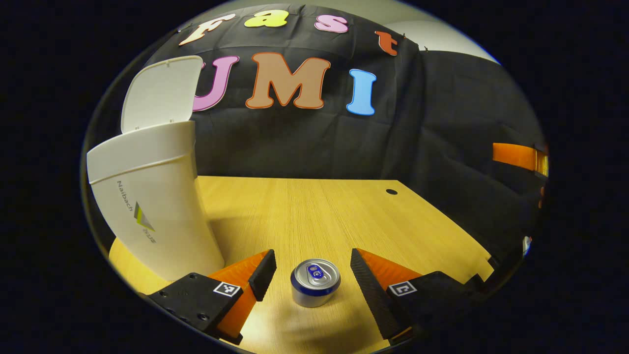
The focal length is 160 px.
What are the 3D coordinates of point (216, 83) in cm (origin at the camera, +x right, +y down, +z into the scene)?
(-40.9, -44.9, 43.2)

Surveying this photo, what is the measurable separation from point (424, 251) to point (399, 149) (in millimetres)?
584

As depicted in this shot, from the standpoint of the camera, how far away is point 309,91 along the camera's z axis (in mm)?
561

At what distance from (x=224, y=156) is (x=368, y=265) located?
689mm

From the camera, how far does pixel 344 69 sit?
0.533m

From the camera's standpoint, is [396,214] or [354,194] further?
[354,194]

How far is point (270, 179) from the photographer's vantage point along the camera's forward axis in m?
0.609

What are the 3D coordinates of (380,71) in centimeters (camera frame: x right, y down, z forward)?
(32.8, -60.6, 54.0)

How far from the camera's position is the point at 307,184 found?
0.591 metres

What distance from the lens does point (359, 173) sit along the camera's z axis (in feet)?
2.586

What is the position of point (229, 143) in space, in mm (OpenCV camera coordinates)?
(-363, -170, 580)

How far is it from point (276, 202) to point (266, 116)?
0.399m

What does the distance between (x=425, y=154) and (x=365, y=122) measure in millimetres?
355

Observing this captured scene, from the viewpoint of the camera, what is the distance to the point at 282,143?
2.117 feet

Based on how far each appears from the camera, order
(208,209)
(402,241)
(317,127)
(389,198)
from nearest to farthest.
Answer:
(402,241)
(208,209)
(389,198)
(317,127)

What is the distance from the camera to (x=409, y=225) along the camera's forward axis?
0.364 meters

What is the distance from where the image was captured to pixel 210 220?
1.068 feet

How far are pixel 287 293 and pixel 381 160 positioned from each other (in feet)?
2.482

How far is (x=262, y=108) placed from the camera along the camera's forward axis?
54.9 centimetres

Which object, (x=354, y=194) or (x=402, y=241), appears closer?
(x=402, y=241)

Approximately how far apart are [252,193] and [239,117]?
0.359 m

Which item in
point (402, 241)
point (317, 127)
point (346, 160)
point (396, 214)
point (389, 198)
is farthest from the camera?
point (346, 160)

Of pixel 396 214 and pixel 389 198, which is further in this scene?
pixel 389 198
